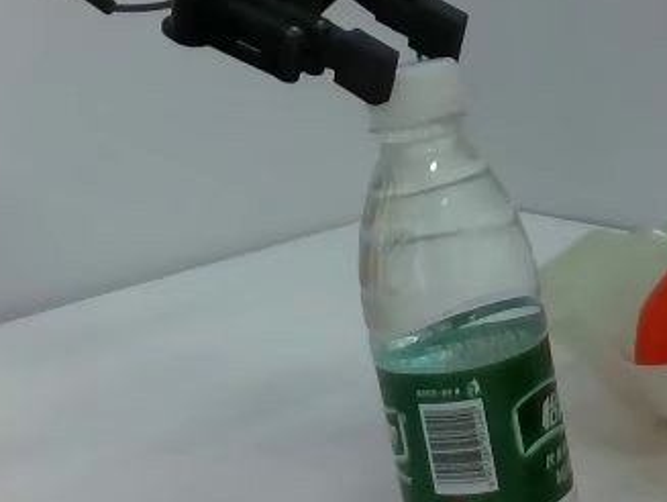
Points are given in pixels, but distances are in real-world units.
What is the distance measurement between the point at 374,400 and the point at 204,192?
14.96 inches

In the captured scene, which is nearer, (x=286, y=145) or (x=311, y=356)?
(x=311, y=356)

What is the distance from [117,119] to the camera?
0.919 metres

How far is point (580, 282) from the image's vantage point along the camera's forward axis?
58.9cm

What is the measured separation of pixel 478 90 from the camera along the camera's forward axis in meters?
0.961

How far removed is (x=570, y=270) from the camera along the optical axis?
59.3cm

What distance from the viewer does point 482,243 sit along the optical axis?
1.282ft

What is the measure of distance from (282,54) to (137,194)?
566mm

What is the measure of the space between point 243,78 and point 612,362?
1.747 ft

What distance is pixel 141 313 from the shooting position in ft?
2.798

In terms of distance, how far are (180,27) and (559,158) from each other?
53.6 cm

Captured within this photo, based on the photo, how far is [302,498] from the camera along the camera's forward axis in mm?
520

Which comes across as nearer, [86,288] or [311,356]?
[311,356]

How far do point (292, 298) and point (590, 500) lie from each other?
14.83 inches

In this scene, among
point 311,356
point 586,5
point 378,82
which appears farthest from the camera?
point 586,5

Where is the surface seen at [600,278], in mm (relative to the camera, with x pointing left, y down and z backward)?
(-129, 13, -594)

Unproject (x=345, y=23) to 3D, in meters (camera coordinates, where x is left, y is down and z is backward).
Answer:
(-0.010, -0.183, -0.984)

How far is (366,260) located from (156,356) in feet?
1.216

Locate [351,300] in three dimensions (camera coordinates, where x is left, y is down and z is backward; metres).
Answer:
(-0.012, 0.032, -0.793)

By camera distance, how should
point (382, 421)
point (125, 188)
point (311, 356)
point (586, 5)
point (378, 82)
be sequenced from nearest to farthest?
point (378, 82)
point (382, 421)
point (311, 356)
point (586, 5)
point (125, 188)

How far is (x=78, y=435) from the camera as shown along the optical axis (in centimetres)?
64.2

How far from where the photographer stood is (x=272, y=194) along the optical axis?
981mm

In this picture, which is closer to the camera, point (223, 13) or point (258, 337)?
point (223, 13)
